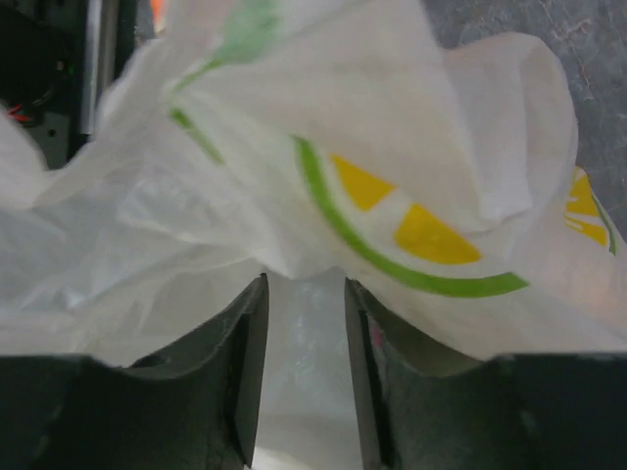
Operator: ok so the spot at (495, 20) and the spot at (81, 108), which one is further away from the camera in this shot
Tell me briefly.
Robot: The spot at (81, 108), by depth.
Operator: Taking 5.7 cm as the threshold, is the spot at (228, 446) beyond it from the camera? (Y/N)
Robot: Y
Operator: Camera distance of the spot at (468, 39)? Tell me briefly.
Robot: Close to 25.1 cm.
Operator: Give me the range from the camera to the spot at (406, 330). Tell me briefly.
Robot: The camera is 9.5 cm from the spot at (406, 330).
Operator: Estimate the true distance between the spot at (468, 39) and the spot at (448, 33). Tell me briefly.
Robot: I get 1.4 cm.
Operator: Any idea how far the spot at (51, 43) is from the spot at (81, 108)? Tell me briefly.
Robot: It's about 4.8 cm.
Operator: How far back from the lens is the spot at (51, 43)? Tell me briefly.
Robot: I'd estimate 28.0 cm.
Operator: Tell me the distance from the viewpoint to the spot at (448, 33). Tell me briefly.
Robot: About 25.3 cm.
